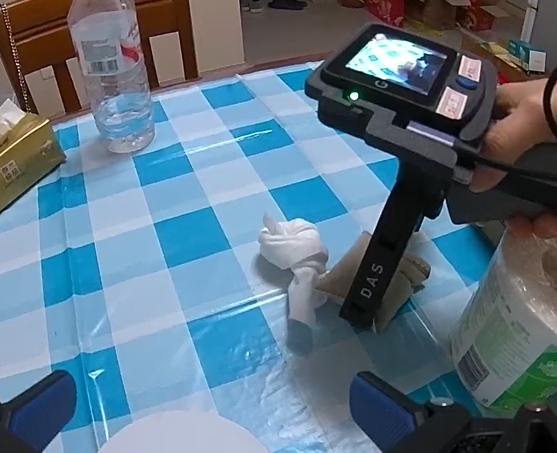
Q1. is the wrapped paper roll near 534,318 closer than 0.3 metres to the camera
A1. Yep

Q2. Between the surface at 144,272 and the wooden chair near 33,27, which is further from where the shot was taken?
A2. The wooden chair near 33,27

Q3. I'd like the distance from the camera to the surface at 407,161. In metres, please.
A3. 0.199 metres

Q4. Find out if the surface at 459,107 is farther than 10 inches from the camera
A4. Nope

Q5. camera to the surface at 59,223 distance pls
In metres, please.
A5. 0.369 metres

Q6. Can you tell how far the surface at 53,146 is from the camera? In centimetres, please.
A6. 41.4 centimetres

